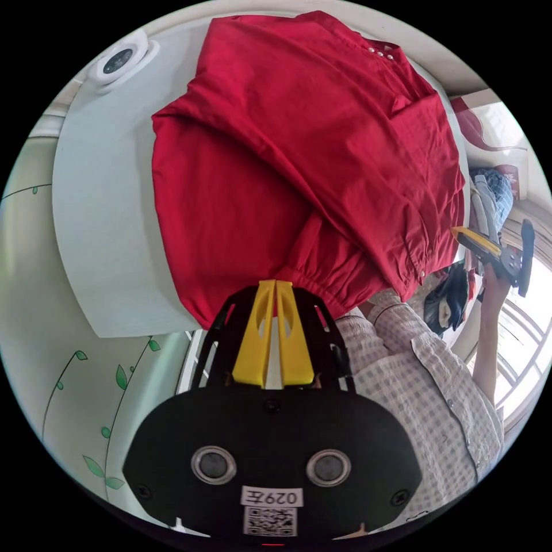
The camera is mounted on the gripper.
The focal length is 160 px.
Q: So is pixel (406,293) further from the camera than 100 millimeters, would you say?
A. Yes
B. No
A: A
